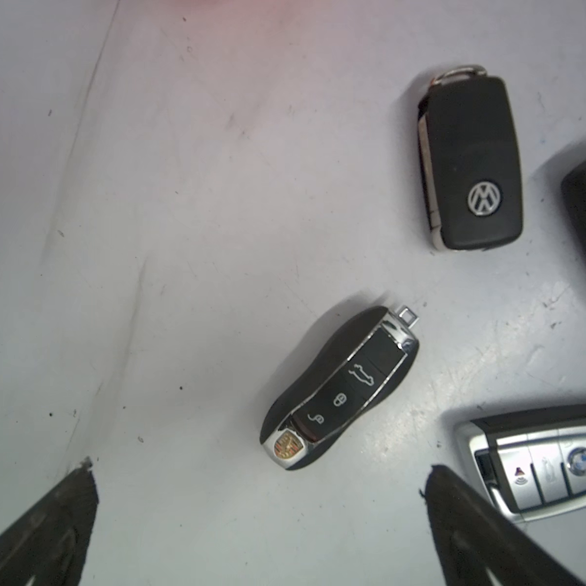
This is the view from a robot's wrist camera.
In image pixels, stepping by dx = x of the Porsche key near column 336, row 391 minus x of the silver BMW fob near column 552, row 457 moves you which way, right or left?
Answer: left
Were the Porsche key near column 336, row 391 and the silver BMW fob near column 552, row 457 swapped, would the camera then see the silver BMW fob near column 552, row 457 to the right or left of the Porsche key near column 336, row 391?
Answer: left
